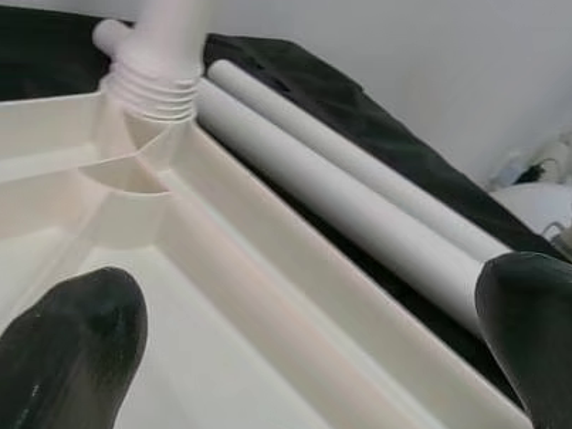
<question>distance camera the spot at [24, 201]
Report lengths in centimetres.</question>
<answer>about 22.9 centimetres</answer>
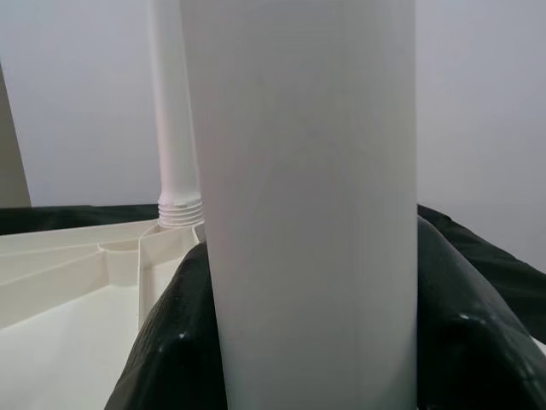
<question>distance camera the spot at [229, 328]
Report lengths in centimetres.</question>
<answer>about 5.9 centimetres</answer>
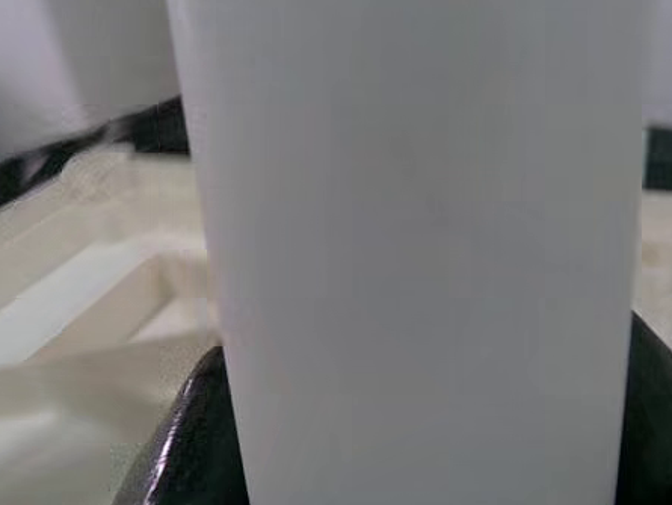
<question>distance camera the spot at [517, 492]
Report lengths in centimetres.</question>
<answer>about 5.4 centimetres</answer>
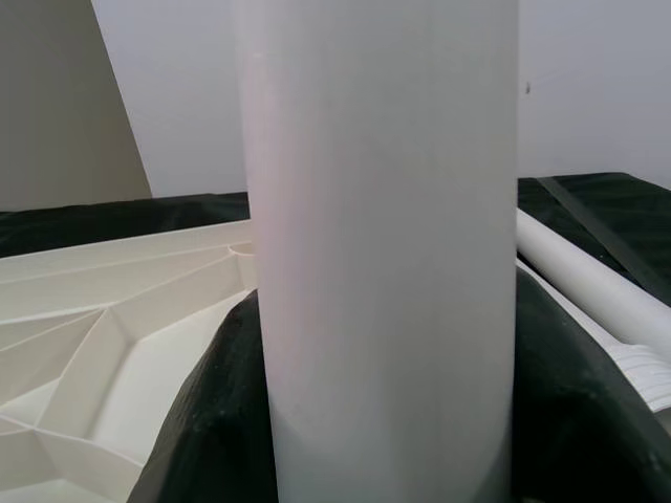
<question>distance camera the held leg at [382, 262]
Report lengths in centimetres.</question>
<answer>about 5.4 centimetres</answer>
